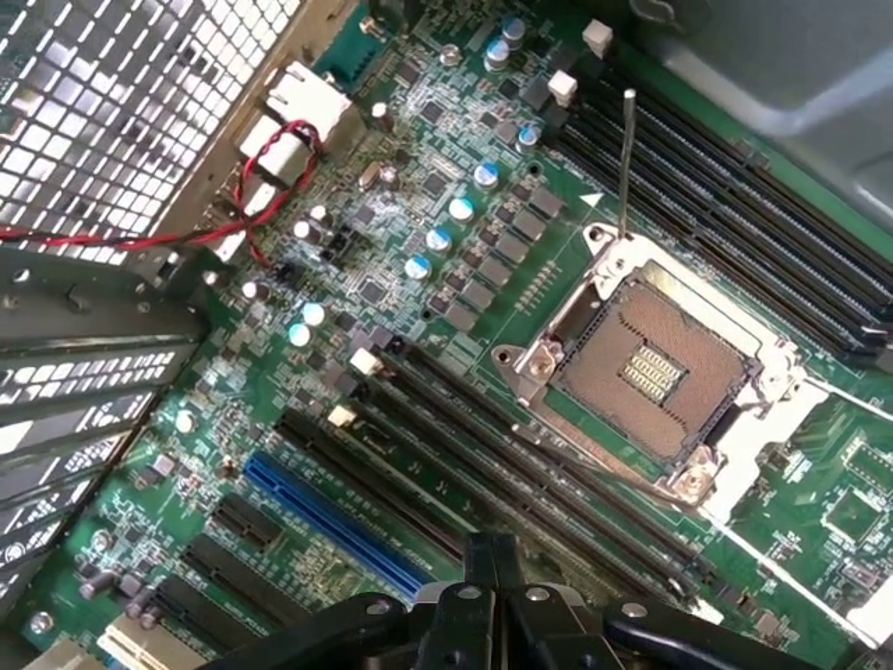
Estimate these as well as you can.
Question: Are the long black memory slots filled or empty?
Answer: The long black memory slots are empty.

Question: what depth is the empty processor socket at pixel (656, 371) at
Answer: 20 cm.

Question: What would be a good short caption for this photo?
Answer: Inside an open desktop computer

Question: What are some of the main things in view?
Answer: Green circuit board, red and black wires, metal grille, black gripper

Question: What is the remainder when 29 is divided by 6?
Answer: The remainder is 5.

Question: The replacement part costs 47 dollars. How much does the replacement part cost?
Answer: 47 dollars

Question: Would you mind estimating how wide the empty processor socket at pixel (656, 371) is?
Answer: 6 cm.

